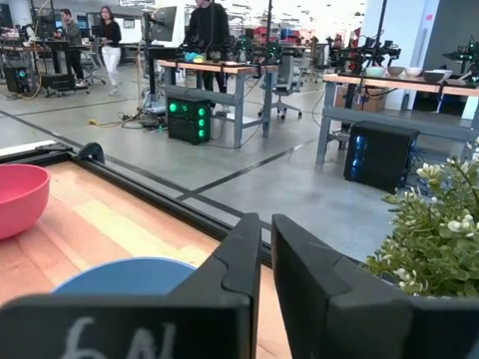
Lining up with the blue bowl at (126, 274) — what's the left/right and up/down move for the gripper? Roughly is fine.
=> Left 11 cm, down 13 cm
Moving forward 8 cm along where it's aimed, does the hand stay short of the blue bowl at (126, 274)? Write 1 for yes and 0 for no.
=> 1
